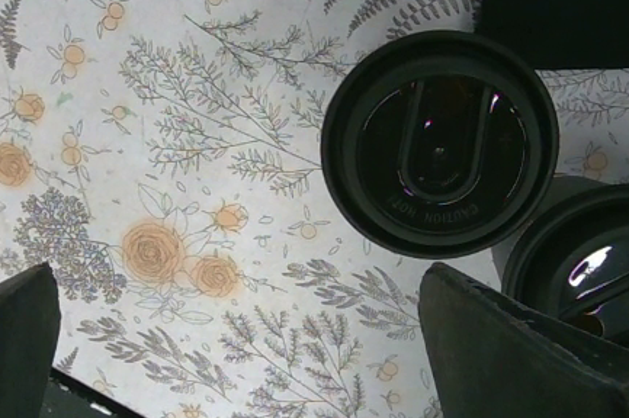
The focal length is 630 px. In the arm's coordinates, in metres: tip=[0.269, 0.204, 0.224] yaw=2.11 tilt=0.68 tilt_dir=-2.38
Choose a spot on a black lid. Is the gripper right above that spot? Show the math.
Black lid: at (437, 131)
Going straight down, the gripper lands at: (310, 149)
Gap right in the image ≈ 0.056 m
Gap up in the image ≈ 0.025 m
Image right, in the arm's axes = (cos(yaw), sin(yaw)) = (cos(2.11), sin(2.11)) = (-0.513, 0.858)
Image up, in the arm's axes = (-sin(yaw), cos(yaw)) = (-0.858, -0.513)
Move = gap right × image right + gap up × image up = 0.056 × (-0.513, 0.858) + 0.025 × (-0.858, -0.513) = (-0.050, 0.035) m
Target = tip + move = (0.269, 0.204) + (-0.050, 0.035) = (0.219, 0.239) m
Length of the move = √((-0.050)² + 0.035²) = 0.061 m
Lined up (within 0.02 m)? 0.061 ≥ 0.02, so no
